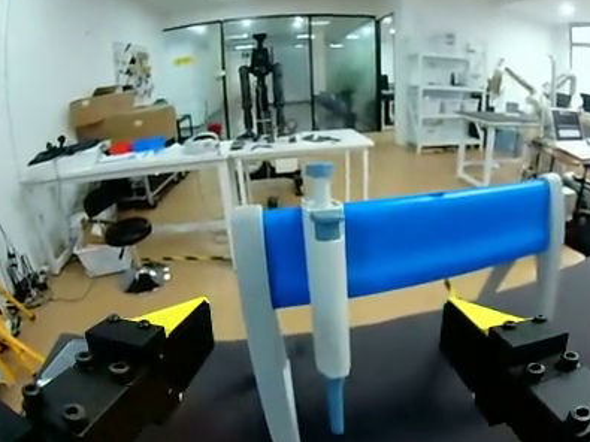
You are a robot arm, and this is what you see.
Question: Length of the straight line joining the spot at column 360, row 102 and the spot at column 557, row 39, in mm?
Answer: 4263 millimetres

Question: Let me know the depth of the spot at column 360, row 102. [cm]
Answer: 557 centimetres

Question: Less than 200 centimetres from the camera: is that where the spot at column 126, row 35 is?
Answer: No

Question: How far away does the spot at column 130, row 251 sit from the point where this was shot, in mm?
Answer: 1866 millimetres

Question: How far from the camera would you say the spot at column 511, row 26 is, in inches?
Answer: 142 inches

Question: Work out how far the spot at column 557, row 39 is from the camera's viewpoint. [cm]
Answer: 364 centimetres

